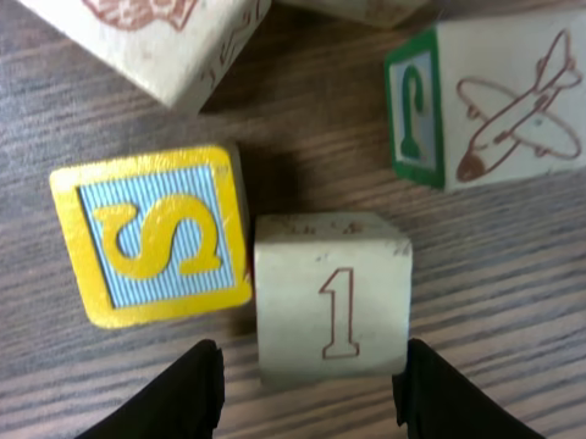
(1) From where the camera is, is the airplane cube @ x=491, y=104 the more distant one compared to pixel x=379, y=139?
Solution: No
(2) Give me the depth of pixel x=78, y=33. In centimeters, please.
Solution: 6.2 centimeters
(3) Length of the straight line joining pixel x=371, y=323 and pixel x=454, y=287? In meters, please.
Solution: 0.045 meters
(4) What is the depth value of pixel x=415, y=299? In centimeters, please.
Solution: 11.0 centimeters
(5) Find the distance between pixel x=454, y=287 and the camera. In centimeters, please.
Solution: 11.1 centimeters
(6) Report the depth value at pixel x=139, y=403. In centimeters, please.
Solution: 6.5 centimeters
